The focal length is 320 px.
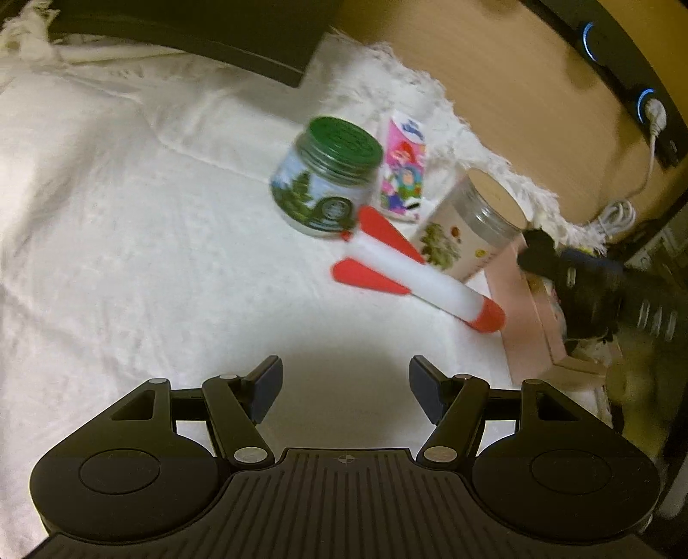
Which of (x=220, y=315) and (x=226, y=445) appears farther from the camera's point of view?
(x=220, y=315)

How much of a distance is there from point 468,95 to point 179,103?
1.108ft

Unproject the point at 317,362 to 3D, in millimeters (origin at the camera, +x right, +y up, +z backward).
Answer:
(-17, -55, -215)

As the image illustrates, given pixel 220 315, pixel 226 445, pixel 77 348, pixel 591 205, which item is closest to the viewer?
pixel 226 445

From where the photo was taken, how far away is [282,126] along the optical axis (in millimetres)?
312

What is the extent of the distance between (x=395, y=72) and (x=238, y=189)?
0.220 meters

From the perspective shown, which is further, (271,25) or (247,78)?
(247,78)

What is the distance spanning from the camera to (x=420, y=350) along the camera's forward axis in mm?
257

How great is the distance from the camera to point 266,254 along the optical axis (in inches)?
9.50

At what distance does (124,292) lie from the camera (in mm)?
173

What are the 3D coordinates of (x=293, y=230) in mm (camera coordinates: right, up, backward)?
(-41, 45, -265)

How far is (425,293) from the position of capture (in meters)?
0.263

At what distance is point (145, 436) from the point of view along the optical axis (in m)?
0.059

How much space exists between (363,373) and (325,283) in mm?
76

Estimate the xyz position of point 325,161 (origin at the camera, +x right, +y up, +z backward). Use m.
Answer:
(-0.012, 0.087, -0.216)

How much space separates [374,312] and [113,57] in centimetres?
41.1

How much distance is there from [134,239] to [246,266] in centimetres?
8.8

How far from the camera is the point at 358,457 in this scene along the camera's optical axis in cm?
6.0

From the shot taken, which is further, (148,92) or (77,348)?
(148,92)

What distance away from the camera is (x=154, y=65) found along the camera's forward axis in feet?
0.833

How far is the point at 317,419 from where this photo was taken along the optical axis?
19.1 centimetres

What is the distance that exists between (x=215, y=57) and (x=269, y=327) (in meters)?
0.247

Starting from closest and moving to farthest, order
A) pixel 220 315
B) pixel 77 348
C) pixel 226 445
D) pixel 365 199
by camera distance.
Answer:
pixel 226 445, pixel 77 348, pixel 220 315, pixel 365 199
